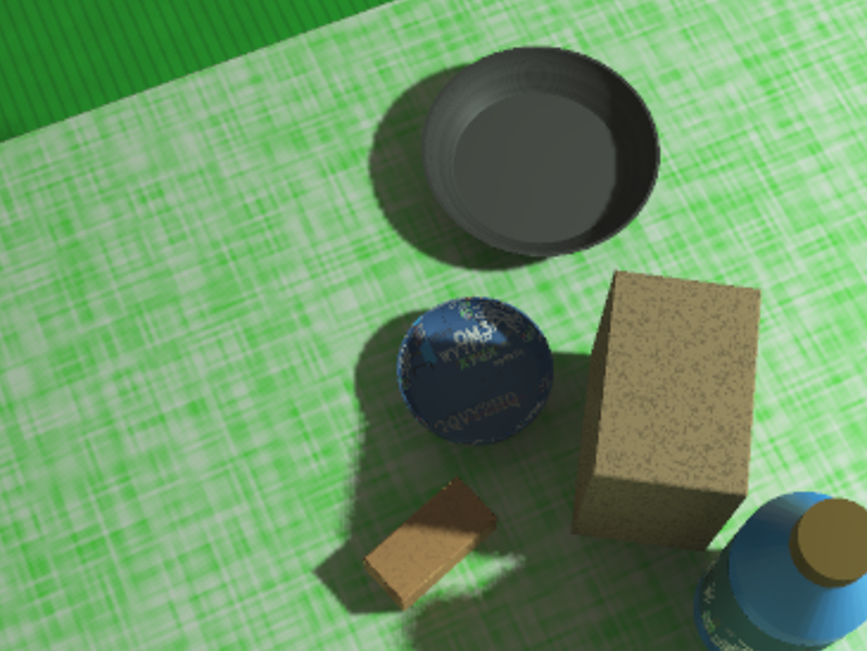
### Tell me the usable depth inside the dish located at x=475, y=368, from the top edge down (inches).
0.5

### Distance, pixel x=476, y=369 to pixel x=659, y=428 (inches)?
4.9

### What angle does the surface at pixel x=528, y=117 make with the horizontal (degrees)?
0

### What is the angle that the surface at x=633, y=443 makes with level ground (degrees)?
0

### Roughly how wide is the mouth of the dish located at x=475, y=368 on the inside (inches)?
2.7

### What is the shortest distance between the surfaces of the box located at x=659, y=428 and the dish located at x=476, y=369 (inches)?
0.7

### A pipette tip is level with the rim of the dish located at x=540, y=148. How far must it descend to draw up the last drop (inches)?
0.7

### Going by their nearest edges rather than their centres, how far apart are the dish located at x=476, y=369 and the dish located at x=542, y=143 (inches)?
0.9

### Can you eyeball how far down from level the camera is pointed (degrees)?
67

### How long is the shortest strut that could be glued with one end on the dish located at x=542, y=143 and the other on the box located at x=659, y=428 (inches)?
1.7

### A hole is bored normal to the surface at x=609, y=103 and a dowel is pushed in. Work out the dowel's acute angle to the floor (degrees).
43

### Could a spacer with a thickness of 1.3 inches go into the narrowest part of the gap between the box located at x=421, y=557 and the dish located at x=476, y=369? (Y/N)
N

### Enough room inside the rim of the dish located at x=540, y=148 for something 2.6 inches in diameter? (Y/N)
Y

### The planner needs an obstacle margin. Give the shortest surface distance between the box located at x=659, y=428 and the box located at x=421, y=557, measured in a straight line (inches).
1.3

